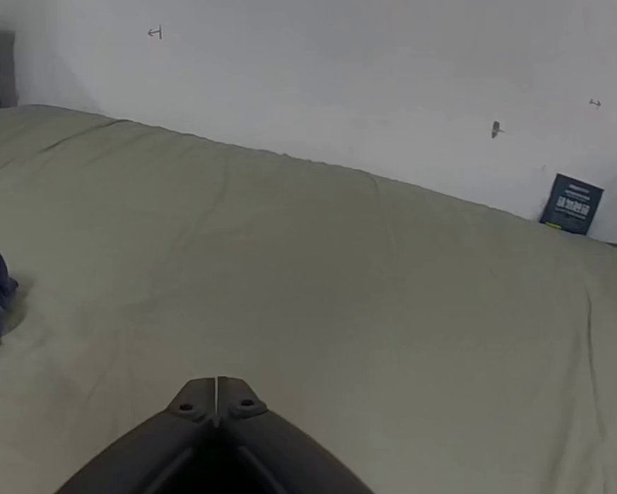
<question>Say the depth of the spot at pixel (357,12). Answer in a sentence.</question>
<answer>The camera depth at the spot at pixel (357,12) is 88.3 centimetres.</answer>
<question>What's the camera's distance to the spot at pixel (408,330)? Answer in a sentence.</question>
<answer>The spot at pixel (408,330) sits 51.2 centimetres from the camera.</answer>
<question>Estimate, in the real 3D scene, the distance from the spot at pixel (221,15) to the spot at pixel (82,102). Answer in a sentence.</question>
<answer>Taking depth into account, the spot at pixel (221,15) and the spot at pixel (82,102) are 57.8 centimetres apart.</answer>
